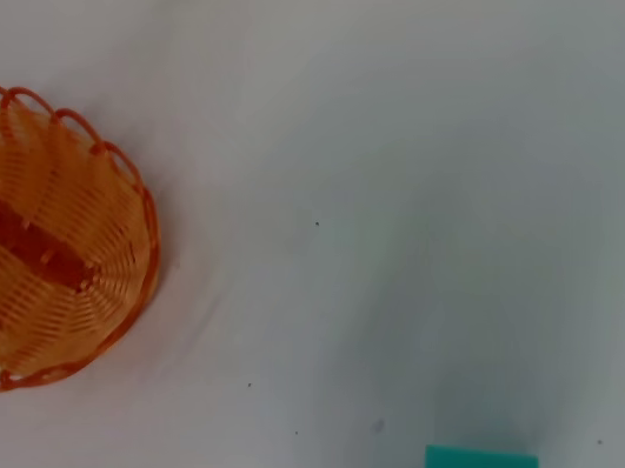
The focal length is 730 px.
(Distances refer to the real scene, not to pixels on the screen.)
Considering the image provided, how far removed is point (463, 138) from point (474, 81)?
0.028m

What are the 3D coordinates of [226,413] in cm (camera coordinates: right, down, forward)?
(-4.0, 8.3, 33.9)

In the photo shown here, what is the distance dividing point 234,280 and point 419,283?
8.7 cm

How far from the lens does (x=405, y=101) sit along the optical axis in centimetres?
35.0

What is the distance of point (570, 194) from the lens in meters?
0.334

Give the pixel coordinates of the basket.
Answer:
(42, 271)

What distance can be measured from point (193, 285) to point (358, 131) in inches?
4.27

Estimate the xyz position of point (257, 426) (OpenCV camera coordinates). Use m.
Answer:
(-0.025, 0.089, 0.336)

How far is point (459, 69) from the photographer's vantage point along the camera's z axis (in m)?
0.350

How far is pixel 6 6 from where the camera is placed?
39.6 centimetres

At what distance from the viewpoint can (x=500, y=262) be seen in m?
0.333

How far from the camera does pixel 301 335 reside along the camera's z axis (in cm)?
33.9

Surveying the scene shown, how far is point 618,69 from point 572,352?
0.132m

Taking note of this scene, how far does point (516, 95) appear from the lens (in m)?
0.345

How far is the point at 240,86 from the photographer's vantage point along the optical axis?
0.362 m
